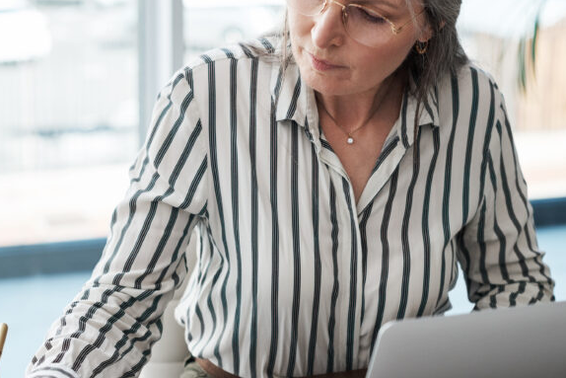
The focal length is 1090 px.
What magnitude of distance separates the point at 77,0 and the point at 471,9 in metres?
1.40

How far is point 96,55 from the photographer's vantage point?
11.0 feet

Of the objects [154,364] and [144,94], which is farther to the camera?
[144,94]

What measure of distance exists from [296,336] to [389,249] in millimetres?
181

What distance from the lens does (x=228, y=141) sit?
152 cm

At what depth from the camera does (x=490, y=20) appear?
3.82 m

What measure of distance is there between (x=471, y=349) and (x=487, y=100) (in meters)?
0.72

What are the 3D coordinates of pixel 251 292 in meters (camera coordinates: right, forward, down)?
(-0.04, 1.52, 0.14)

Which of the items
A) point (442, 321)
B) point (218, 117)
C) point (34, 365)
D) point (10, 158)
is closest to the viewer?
point (442, 321)

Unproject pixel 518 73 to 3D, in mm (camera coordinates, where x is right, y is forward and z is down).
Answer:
(760, 3513, -373)

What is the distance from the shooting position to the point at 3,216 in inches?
134

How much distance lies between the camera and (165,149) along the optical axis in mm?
1491

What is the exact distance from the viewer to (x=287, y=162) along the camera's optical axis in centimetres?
153

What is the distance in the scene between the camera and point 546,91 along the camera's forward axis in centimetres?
410

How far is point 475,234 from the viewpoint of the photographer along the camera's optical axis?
65.0 inches

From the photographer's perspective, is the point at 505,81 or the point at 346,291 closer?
the point at 346,291

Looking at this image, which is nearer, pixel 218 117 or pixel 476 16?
pixel 218 117

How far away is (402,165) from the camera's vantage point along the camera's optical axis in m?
1.58

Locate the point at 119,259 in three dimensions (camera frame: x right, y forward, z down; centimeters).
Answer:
(-21, 143, 9)

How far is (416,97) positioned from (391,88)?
53 millimetres

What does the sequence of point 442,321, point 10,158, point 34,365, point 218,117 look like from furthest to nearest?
point 10,158, point 218,117, point 34,365, point 442,321

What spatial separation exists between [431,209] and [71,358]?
1.89 feet

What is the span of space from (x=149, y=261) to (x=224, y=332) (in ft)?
0.57
